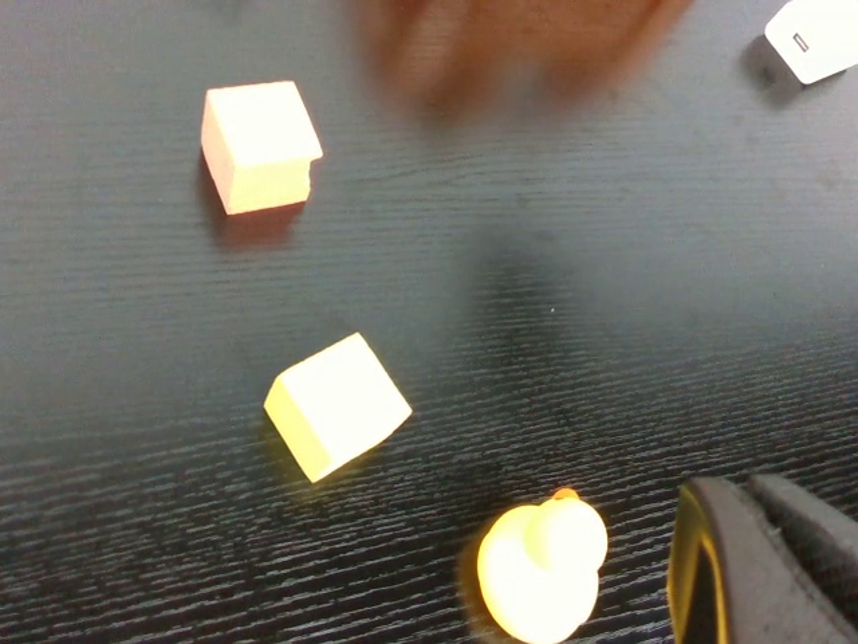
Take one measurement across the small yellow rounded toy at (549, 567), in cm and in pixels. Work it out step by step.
Actual size ~ 4.5 cm
Opposite edges: (478, 552), (598, 578)
Size in pixels = sqrt((598 - 478)**2 + (578 - 552)**2) = 123 px
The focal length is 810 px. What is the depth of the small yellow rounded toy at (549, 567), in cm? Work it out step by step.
Depth = focal length * actual size / size in pixels = 810 * 4.5 / 123 = 29.6 cm
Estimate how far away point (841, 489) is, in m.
0.39
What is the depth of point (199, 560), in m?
0.29
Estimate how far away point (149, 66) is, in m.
0.38
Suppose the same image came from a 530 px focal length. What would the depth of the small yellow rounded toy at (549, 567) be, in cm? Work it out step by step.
Depth = focal length * actual size / size in pixels = 530 * 4.5 / 123 = 19.4 cm
